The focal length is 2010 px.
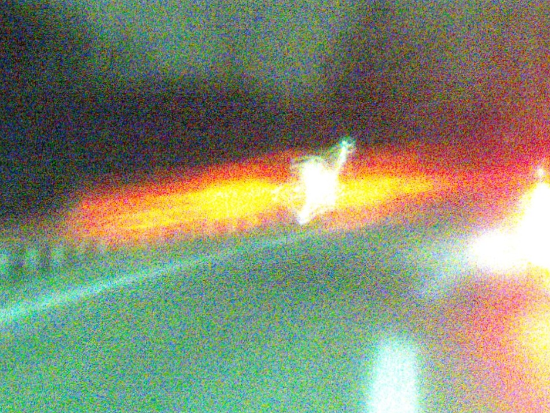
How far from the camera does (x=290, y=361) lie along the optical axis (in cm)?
1589

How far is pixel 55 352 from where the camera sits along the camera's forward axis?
15.9 m

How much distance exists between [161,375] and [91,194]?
3017 cm

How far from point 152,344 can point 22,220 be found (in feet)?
67.8

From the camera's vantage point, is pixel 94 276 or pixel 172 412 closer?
pixel 172 412

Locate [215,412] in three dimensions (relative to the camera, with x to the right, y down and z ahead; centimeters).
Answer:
(-37, 127, 1251)

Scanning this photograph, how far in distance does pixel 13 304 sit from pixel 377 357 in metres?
5.70

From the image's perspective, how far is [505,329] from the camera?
63.4 feet

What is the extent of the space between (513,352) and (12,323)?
4.81 m

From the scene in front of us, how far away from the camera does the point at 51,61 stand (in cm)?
3758

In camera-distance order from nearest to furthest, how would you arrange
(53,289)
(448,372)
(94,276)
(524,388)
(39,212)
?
(524,388) → (448,372) → (53,289) → (94,276) → (39,212)

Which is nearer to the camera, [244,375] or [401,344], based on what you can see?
[244,375]

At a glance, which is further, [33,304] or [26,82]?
[26,82]

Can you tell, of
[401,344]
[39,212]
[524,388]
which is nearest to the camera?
[524,388]

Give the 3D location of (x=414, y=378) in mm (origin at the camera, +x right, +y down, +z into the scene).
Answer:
(1022, 1245, 14728)

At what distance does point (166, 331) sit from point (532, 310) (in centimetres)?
403

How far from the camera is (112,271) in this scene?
26.3 m

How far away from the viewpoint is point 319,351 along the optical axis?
17.1 metres

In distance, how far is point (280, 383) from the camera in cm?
1396

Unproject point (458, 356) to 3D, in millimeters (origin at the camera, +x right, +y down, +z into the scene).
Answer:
(1506, 1224, 16485)

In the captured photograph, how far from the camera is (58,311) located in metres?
20.3

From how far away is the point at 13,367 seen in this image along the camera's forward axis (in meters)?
15.0

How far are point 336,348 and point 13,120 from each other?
22.0 metres
